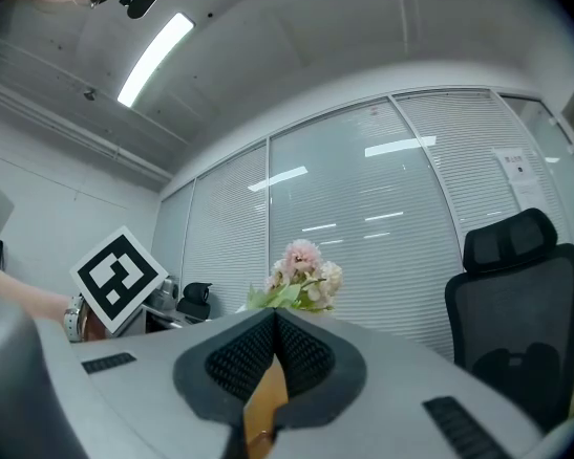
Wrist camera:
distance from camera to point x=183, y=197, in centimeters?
177.6 centimeters
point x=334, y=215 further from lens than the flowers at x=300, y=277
yes
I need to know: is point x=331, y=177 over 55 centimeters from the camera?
yes
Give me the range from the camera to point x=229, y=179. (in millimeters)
1402 millimeters
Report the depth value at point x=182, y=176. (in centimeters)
196.6 centimeters
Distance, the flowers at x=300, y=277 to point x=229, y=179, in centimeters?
142.0 centimeters
